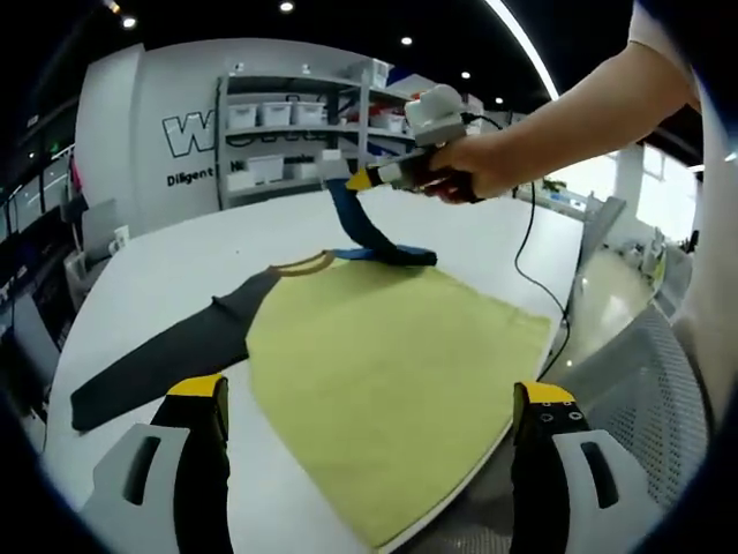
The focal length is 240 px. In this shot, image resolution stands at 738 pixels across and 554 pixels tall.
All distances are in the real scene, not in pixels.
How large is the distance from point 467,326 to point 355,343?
0.155 meters

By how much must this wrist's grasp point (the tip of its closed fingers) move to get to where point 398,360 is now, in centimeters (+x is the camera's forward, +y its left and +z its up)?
(13.7, -3.0, -4.3)

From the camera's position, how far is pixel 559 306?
1.168 feet

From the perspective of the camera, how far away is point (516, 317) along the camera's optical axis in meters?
0.331

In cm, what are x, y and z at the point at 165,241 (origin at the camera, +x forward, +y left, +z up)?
(59.3, 69.6, 11.6)

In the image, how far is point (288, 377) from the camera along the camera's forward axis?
23.0 centimetres

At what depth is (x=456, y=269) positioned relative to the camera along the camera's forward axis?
1.551ft

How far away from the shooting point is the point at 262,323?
0.981 ft

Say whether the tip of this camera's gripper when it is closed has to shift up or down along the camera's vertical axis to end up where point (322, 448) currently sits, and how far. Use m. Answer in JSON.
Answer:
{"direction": "down", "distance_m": 0.093}

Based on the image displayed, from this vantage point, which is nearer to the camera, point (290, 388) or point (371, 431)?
point (371, 431)

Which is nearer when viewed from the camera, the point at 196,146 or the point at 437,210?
the point at 437,210

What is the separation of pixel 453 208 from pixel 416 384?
93.0 centimetres

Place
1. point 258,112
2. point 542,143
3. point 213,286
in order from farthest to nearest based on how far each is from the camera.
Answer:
point 258,112
point 213,286
point 542,143

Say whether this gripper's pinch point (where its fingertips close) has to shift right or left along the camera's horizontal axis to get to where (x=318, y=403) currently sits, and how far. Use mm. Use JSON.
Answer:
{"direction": "left", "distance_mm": 50}

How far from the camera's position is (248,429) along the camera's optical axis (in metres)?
0.169

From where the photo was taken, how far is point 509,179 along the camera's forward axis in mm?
227

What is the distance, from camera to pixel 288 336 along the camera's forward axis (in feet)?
0.933

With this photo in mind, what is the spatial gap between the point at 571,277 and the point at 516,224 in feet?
1.517

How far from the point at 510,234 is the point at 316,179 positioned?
6.811ft

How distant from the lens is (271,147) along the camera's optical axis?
233.9cm

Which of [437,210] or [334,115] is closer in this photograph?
[437,210]

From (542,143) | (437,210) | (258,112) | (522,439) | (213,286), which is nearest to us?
(522,439)

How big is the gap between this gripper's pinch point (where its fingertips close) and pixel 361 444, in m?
0.103

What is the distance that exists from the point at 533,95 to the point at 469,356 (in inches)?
239.77

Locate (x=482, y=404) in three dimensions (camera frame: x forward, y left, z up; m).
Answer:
(0.205, -0.110, -0.129)

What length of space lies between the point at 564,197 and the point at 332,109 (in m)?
3.471

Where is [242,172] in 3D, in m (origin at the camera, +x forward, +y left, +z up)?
(1.798, 1.153, 0.915)
